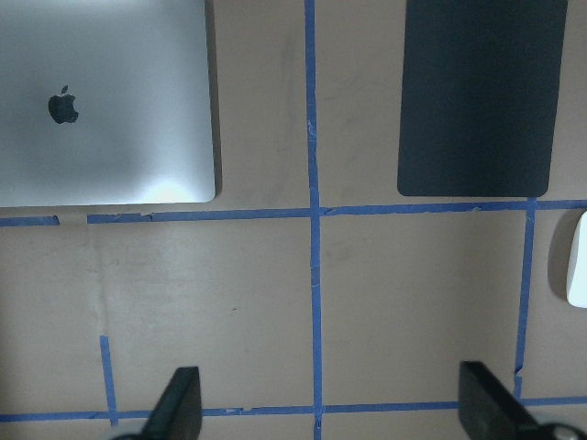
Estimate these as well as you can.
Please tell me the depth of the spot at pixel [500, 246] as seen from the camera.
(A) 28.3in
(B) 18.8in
B
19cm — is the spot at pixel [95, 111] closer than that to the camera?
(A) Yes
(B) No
B
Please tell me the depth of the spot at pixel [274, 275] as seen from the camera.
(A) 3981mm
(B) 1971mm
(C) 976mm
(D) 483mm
D
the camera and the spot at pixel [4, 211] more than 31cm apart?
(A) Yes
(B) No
A
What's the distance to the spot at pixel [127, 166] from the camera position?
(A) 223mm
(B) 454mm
B
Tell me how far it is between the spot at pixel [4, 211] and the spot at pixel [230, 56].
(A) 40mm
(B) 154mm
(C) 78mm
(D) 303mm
D
